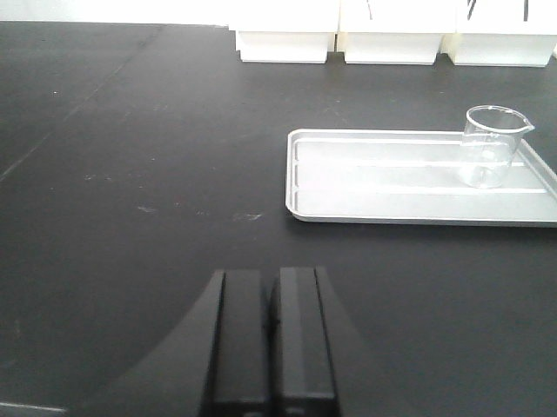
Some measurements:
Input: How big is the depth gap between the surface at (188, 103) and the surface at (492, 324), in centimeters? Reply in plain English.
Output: Something like 27.4 centimeters.
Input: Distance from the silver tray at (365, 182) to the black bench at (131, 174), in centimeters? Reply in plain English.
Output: Around 22.0 centimeters, point to point.
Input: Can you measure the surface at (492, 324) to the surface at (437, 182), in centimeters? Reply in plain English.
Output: Straight line: 15.2 centimeters.
